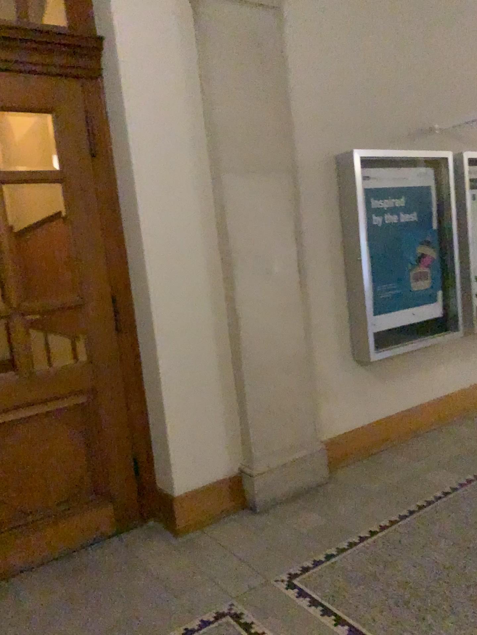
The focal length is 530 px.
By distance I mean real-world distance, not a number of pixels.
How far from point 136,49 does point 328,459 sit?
9.33ft

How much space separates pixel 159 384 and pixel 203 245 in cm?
87

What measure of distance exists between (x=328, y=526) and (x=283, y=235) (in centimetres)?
175

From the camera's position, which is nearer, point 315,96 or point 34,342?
point 34,342

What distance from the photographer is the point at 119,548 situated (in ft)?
9.78

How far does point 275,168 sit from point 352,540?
220 cm

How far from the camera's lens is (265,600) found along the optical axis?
7.83 ft

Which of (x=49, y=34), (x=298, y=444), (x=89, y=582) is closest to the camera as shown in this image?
(x=89, y=582)

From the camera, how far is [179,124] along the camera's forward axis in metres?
3.04

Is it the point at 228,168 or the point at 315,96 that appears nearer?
the point at 228,168

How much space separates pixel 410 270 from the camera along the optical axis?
4105 millimetres

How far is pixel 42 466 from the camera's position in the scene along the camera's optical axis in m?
2.91

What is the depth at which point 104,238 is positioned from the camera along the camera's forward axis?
3.07 metres

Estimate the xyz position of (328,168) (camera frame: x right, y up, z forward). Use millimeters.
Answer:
(634, 994, 3688)

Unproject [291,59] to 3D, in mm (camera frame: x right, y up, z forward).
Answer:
(353, 1665, 3490)

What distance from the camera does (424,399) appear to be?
171 inches

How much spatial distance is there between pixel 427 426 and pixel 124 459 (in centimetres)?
249

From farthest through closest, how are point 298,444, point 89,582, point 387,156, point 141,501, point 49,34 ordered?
point 387,156 > point 298,444 > point 141,501 > point 49,34 > point 89,582

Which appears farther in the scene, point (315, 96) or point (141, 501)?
point (315, 96)

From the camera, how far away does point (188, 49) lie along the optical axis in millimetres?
3037

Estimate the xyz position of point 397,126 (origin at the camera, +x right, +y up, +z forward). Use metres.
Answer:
(1.24, 1.42, 4.07)

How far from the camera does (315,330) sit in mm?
3674

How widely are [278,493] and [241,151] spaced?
2.13 metres
